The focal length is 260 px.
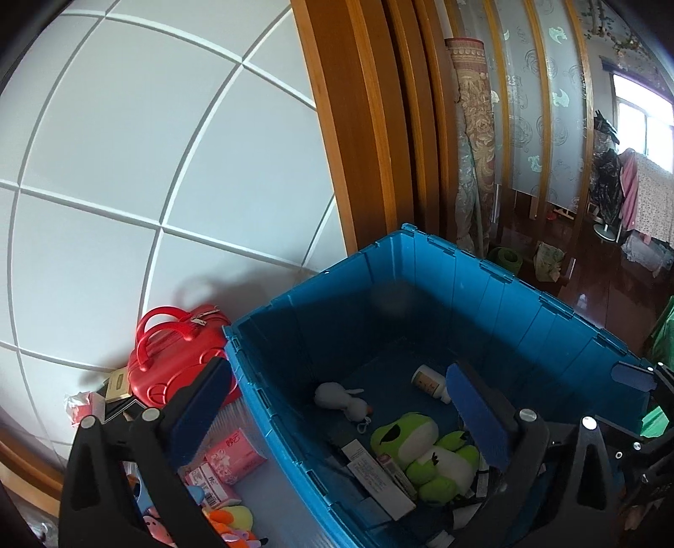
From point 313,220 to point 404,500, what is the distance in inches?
27.67

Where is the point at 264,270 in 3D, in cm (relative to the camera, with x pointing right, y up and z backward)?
(-20.2, 4.4, -70.1)

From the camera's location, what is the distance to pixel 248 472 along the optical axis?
44.0cm

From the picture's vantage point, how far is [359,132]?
55.9 cm

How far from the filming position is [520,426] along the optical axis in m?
0.060

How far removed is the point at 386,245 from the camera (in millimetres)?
518

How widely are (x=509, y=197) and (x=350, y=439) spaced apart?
52.98 inches

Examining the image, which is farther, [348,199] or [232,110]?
[348,199]

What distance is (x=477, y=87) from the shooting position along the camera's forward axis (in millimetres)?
669

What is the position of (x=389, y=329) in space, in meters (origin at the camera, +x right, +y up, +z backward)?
(0.130, -0.105, -0.623)

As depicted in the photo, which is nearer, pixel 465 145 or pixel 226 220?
pixel 226 220

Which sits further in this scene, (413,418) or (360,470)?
(413,418)

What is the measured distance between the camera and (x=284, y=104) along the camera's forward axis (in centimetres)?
52.0

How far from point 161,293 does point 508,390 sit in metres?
0.818

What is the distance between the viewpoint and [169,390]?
457mm

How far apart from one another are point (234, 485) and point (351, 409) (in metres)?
0.334

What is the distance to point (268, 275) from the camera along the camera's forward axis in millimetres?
715

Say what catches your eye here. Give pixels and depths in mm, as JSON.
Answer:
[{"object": "pink packs", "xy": [227, 466], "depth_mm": 423}, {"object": "blue bin", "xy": [484, 274], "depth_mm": 387}]
